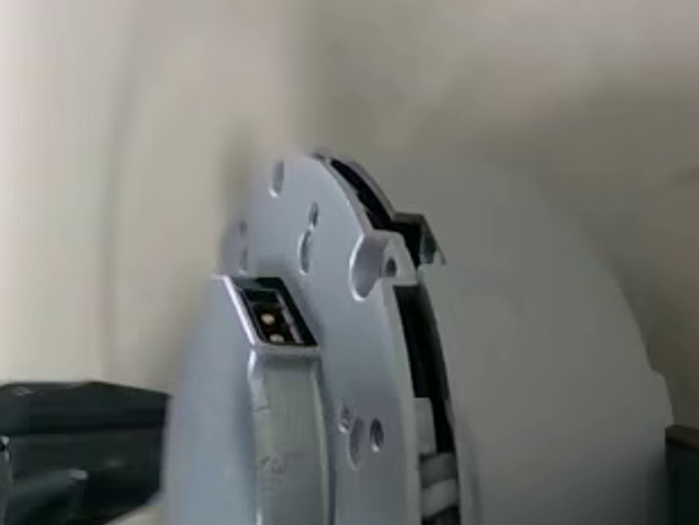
estimated depth of the surface at (632, 487)	0.088 meters
the surface at (119, 176) depth value	0.252 meters
the surface at (139, 85) depth value	0.235 meters
